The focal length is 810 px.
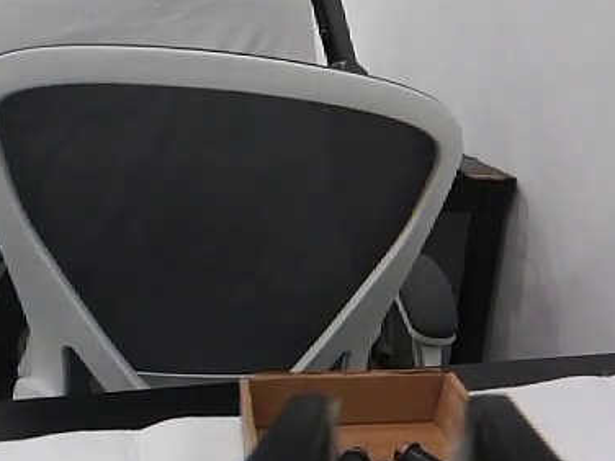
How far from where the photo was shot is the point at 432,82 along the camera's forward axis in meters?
1.88

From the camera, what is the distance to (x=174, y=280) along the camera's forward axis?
0.79 meters

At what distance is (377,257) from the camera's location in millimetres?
818

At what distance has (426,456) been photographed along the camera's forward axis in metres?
0.51

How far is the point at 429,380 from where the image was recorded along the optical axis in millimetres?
575

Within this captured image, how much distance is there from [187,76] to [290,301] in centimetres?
25.8

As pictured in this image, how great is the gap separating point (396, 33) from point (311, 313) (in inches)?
54.64

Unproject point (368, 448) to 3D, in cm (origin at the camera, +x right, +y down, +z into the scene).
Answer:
(4.2, 14.9, 54.9)

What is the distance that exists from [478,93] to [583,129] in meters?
0.38

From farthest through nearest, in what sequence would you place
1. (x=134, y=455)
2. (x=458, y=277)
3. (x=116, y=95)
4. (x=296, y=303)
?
(x=458, y=277)
(x=296, y=303)
(x=116, y=95)
(x=134, y=455)

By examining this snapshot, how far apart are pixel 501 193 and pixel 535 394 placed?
0.99 m

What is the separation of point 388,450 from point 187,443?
0.439 ft

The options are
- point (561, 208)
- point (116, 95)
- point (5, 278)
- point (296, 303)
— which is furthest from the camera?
point (561, 208)

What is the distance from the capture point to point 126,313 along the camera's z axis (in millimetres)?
803

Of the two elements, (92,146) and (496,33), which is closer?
(92,146)

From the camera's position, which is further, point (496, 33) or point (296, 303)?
point (496, 33)

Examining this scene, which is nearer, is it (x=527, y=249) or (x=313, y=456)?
(x=313, y=456)

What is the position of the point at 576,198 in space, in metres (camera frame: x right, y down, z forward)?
(0.470, -0.056, 1.379)

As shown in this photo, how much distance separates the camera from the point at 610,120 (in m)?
1.27

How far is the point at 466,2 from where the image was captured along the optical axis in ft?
5.64

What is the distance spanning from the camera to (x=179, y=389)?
62.0 cm

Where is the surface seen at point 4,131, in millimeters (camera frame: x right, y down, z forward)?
(-245, -80, 691)

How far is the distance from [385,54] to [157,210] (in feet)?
4.95
